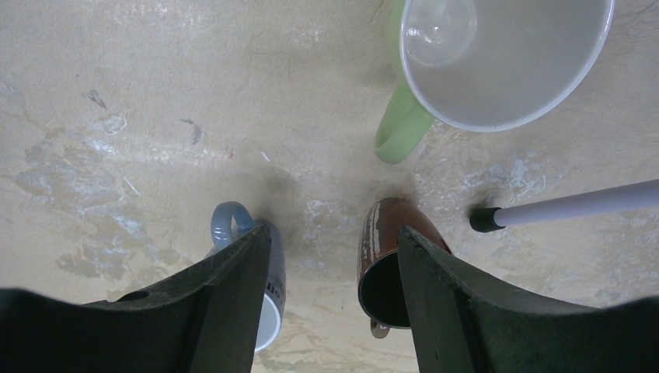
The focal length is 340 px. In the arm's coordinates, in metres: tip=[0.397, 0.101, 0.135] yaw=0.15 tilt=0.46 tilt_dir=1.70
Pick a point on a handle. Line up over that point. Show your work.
Handle: at (406, 122)
Where the gripper would land: (331, 168)
Offset right in the image: about 0.035 m
Offset up in the image: about 0.051 m
Image right, in the arm's axes = (cos(yaw), sin(yaw)) = (cos(0.15), sin(0.15)) = (0.989, 0.149)
Image up, in the arm's axes = (-sin(yaw), cos(yaw)) = (-0.149, 0.989)
Move = offset right * image right + offset up * image up = 0.035 * (0.989, 0.149) + 0.051 * (-0.149, 0.989) = (0.027, 0.056) m
Target = tip + move = (0.397, 0.101) + (0.027, 0.056) = (0.424, 0.157) m
Length of the move = sqrt(0.027^2 + 0.056^2) = 0.062 m
Lined up before moving (within 0.02 m)? 0.062 >= 0.02, so no
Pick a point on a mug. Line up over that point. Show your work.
Mug: at (493, 57)
Where the gripper would land: (331, 168)
Offset right in the image: about 0.099 m
Offset up in the image: about 0.081 m
Image right, in the arm's axes = (cos(yaw), sin(yaw)) = (cos(0.15), sin(0.15)) = (0.989, 0.149)
Image up, in the arm's axes = (-sin(yaw), cos(yaw)) = (-0.149, 0.989)
Move = offset right * image right + offset up * image up = 0.099 * (0.989, 0.149) + 0.081 * (-0.149, 0.989) = (0.086, 0.095) m
Target = tip + move = (0.397, 0.101) + (0.086, 0.095) = (0.483, 0.196) m
Length of the move = sqrt(0.086^2 + 0.095^2) = 0.128 m
Lined up before moving (within 0.02 m)? 0.128 >= 0.02, so no
